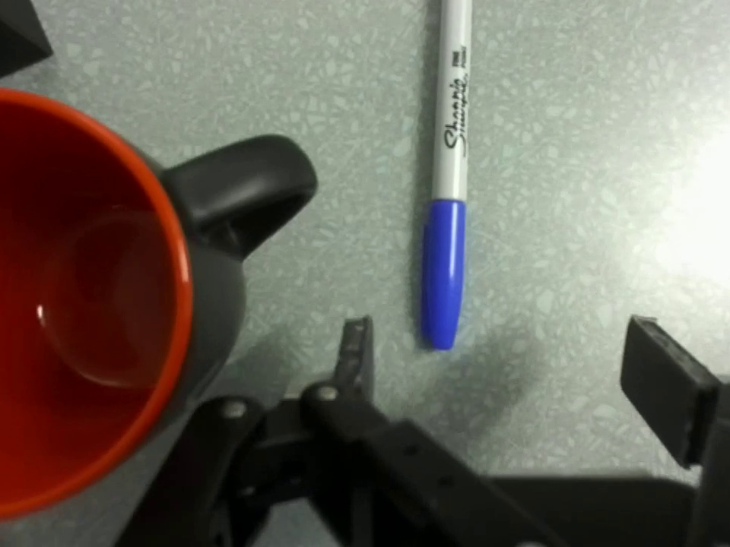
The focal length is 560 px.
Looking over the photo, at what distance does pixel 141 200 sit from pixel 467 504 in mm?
145

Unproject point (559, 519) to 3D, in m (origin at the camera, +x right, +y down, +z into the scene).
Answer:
(0.030, 0.038, 0.085)

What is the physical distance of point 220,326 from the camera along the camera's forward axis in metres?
0.137

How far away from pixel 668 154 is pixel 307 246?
5.21 inches

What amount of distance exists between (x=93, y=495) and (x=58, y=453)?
6.7 cm

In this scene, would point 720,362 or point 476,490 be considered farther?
point 720,362

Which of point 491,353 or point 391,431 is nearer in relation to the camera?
point 391,431

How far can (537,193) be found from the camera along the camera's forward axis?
0.641 ft

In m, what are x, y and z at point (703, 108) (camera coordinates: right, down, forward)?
(0.121, -0.059, 0.194)

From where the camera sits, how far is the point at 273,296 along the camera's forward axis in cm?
19.8

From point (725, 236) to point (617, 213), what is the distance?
0.039 metres

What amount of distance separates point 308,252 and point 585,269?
9.8 cm

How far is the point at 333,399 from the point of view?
0.117 metres

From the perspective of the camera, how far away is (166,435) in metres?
0.197

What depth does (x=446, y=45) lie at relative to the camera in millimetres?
195

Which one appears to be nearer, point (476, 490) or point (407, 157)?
point (476, 490)

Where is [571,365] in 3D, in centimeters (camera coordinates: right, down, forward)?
(7.2, 3.2, 19.2)

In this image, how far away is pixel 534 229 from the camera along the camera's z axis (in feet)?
0.639

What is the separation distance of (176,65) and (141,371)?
107 millimetres

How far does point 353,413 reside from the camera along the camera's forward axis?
111 millimetres

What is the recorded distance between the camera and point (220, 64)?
201 mm
